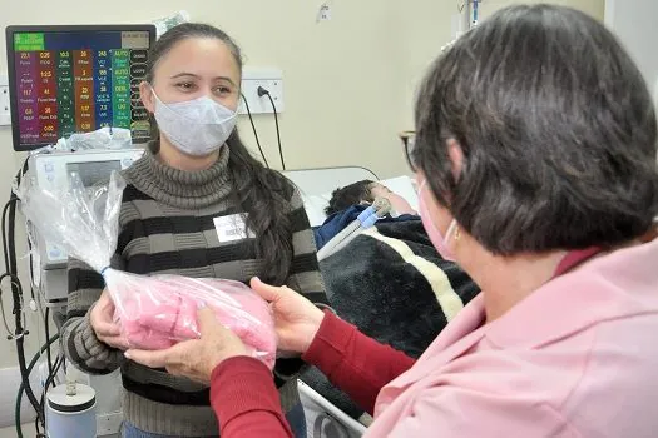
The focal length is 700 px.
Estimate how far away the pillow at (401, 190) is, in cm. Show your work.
Edge pixels: (380, 180), (418, 210)
Physical size ~ 20.3 cm
Apparent size = sqrt((418 - 380)**2 + (210 - 180)**2) = 48 px
Distance = focal length * physical size / apparent size = 700 * 20.3 / 48 = 296.0 cm
